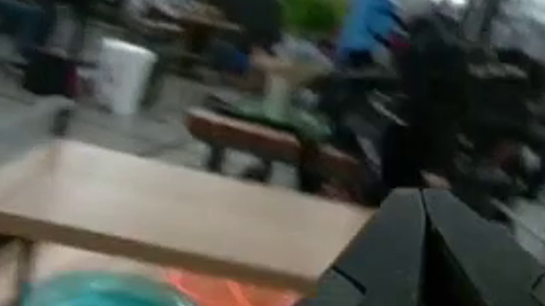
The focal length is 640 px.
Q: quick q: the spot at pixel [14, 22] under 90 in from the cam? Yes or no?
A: No
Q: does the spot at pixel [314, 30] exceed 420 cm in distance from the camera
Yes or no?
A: No
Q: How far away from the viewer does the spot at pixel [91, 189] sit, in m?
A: It's about 0.454 m away.
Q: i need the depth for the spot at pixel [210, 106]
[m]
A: Close to 2.004 m.
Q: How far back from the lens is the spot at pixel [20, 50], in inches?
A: About 207.9 in from the camera.
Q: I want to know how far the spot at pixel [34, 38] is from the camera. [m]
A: It's roughly 5.255 m from the lens.
